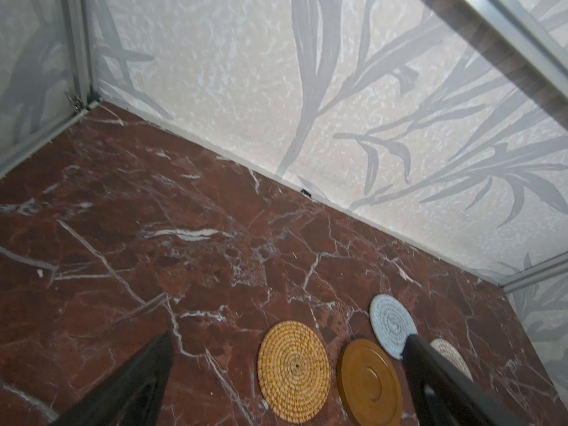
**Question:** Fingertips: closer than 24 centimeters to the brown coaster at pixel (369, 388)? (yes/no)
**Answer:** No.

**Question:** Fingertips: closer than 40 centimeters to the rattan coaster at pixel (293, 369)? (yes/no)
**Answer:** Yes.

